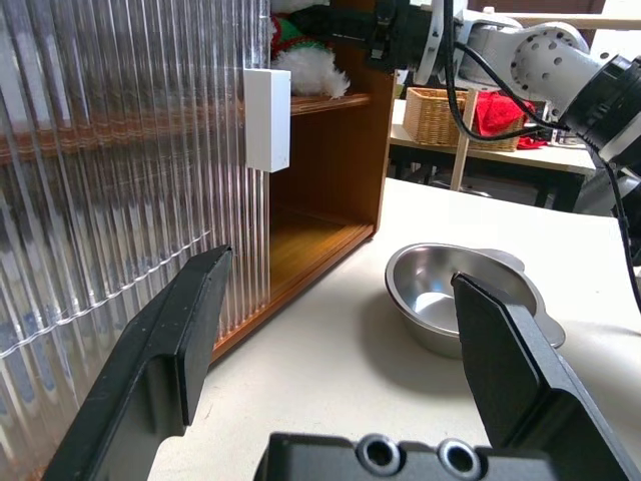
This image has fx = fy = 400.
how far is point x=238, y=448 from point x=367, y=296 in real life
18.5cm

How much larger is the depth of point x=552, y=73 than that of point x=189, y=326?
21.6cm

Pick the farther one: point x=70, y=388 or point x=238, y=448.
point x=238, y=448

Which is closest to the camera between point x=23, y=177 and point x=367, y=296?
point x=23, y=177

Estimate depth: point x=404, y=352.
30.4cm

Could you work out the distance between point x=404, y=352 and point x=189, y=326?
25.8cm

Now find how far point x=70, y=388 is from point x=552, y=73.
36.3cm

